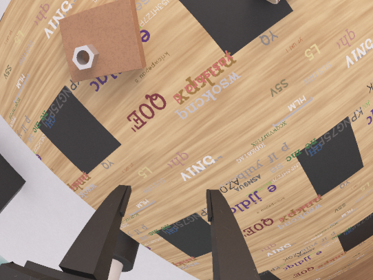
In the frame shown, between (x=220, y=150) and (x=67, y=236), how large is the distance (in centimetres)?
207.1

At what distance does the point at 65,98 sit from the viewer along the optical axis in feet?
0.892

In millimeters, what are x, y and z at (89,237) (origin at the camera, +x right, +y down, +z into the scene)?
(-47, 48, 93)

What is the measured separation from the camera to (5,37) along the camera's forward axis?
0.228 meters

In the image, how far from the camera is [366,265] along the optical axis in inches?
17.00

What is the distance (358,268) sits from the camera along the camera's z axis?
44.7cm

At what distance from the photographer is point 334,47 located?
213 millimetres

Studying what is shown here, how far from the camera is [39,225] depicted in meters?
1.749

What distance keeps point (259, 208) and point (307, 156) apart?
0.388ft

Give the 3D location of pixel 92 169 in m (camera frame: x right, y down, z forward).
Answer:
(-0.149, 0.047, 0.327)

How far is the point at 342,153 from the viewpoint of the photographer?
282mm

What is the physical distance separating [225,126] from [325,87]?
14.3cm

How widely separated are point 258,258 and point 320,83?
375 mm

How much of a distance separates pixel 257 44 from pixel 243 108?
0.079m

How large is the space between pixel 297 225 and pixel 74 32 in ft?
1.541

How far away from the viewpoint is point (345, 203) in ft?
1.088

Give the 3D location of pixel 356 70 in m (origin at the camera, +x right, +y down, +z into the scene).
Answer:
(0.228, -0.090, 0.222)

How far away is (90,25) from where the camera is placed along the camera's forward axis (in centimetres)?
20.6
